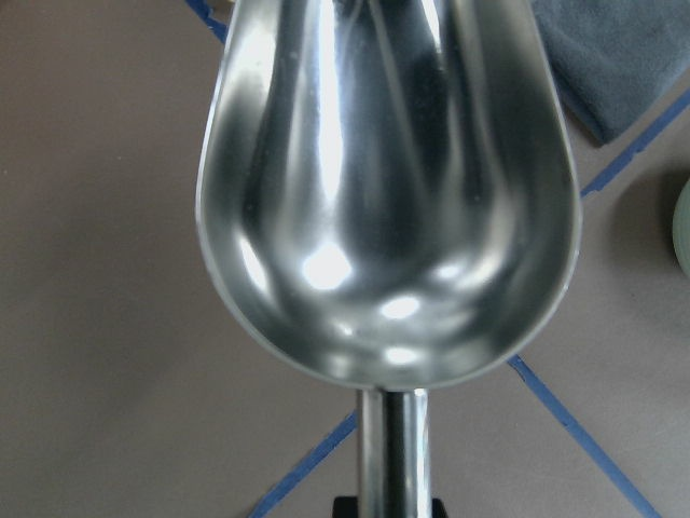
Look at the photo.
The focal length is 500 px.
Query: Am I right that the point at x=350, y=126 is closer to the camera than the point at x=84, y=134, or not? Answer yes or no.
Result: Yes
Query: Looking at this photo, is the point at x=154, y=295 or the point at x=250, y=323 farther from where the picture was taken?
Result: The point at x=154, y=295
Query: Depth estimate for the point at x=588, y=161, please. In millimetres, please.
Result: About 367 millimeters
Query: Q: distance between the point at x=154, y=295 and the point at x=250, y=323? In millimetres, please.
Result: About 203 millimeters
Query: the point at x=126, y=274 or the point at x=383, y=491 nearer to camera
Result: The point at x=383, y=491
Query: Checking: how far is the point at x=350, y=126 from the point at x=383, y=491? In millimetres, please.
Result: About 102 millimeters
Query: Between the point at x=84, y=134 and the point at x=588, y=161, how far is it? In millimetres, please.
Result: About 347 millimeters
